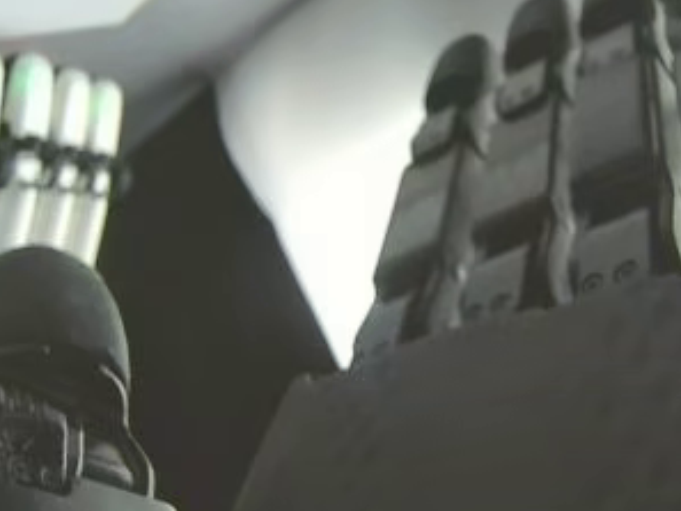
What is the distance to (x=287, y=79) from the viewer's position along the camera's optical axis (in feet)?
1.611

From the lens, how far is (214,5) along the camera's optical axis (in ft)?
1.323

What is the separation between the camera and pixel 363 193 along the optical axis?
0.478 m

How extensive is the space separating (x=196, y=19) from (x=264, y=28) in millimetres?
86

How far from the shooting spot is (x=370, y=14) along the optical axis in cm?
44.6

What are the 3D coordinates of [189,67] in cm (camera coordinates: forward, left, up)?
(49.9, 9.7, 12.2)

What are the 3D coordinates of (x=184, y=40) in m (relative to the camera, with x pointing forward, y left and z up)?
(0.438, 0.087, 0.123)

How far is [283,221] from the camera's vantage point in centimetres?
51.5

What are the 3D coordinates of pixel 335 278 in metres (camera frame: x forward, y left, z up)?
(0.510, 0.002, -0.015)

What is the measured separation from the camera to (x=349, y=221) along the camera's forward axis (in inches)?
19.25

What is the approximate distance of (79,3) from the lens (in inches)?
12.51

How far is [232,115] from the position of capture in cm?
52.8

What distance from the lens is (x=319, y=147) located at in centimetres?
48.5
